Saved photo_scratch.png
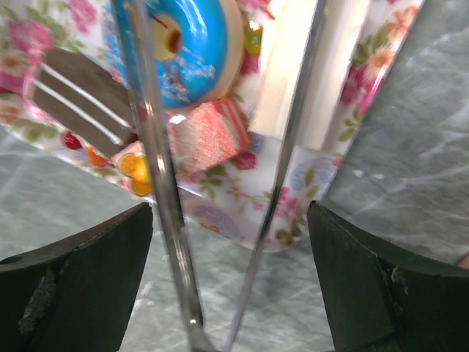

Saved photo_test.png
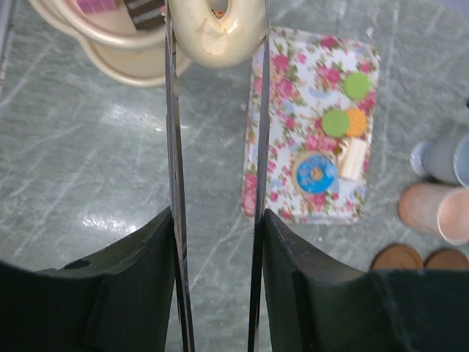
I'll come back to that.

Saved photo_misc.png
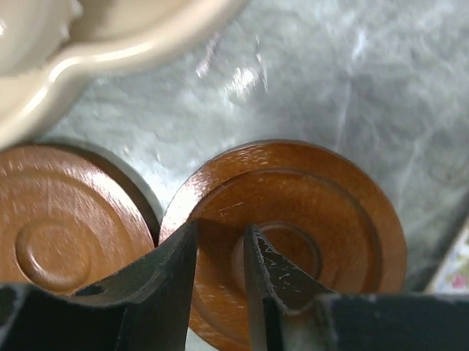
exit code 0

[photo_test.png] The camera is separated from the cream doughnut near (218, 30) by 7 inches.
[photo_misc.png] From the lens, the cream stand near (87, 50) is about 5 inches away.
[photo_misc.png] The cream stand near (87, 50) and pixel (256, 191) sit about 3 inches from each other.
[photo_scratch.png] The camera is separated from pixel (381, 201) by 6 inches.
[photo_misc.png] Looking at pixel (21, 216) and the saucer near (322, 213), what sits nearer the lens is the saucer near (322, 213).
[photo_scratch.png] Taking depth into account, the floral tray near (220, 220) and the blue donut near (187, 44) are 4 inches apart.
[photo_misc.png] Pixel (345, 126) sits 6 inches from the camera.
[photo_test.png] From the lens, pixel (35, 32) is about 15 inches away.
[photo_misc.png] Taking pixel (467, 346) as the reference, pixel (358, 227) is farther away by 4 inches.
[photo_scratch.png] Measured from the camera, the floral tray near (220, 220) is 7 inches away.
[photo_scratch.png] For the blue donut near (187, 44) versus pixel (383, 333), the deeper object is the blue donut near (187, 44).
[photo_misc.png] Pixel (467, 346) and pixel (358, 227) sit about 5 inches from each other.
